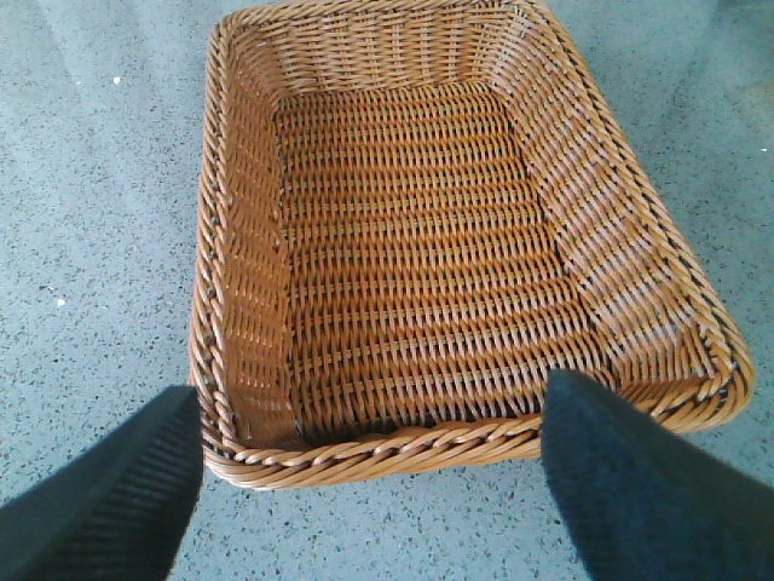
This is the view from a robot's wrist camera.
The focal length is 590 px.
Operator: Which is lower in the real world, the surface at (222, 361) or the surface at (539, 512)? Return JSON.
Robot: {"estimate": "surface at (539, 512)"}
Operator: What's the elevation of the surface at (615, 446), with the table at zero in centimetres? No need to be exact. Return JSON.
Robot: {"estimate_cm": 21}
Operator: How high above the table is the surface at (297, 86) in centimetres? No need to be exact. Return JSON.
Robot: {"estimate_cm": 2}
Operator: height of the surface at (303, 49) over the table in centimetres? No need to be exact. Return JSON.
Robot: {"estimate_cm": 4}
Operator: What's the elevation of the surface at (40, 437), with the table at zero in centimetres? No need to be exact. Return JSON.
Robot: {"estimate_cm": 0}
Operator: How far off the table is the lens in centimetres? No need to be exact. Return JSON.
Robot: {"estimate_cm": 29}
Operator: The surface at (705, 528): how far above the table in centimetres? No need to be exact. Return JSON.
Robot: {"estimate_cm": 22}
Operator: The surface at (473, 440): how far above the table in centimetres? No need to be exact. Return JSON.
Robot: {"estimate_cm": 7}
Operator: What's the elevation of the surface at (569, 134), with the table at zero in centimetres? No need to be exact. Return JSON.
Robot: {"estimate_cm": 5}
